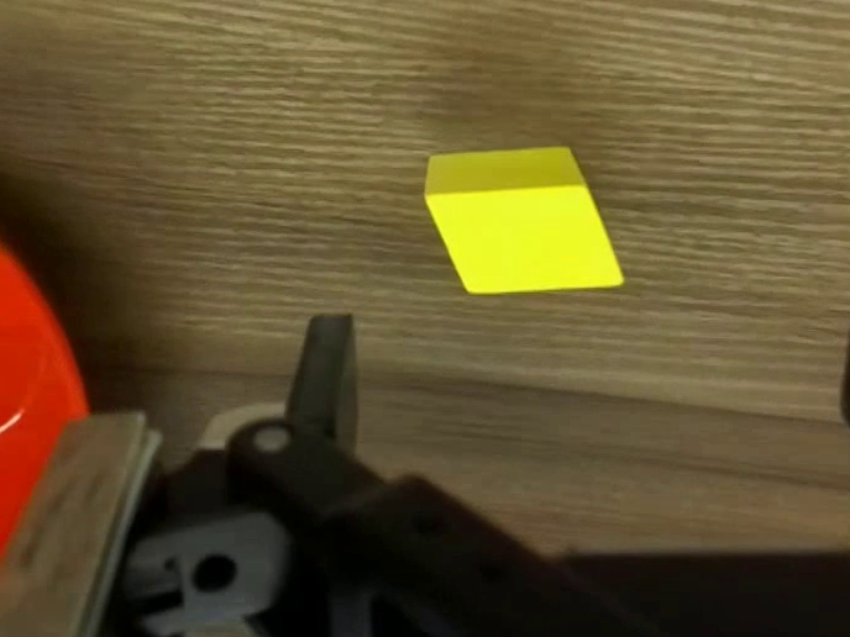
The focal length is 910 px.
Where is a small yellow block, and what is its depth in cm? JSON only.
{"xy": [510, 201], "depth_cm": 22.8}
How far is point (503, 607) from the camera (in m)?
0.079
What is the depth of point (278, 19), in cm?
25.4
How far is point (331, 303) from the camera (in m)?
0.285
